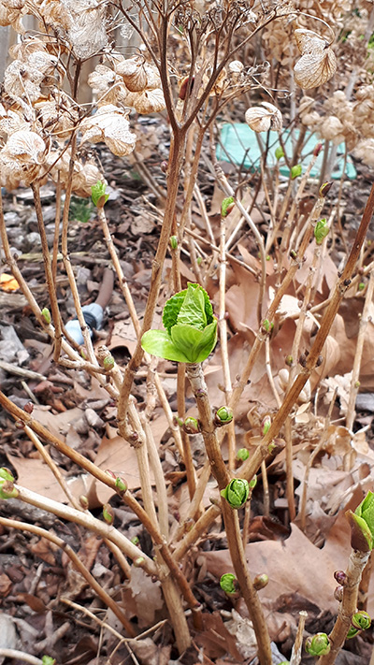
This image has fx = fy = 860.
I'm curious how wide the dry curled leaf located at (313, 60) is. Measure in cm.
2.3
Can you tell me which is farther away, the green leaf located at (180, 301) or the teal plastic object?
teal plastic object
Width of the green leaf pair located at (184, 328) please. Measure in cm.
3.5
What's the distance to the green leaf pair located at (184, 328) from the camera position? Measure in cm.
37.0
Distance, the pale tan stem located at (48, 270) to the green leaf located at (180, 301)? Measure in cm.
15.0
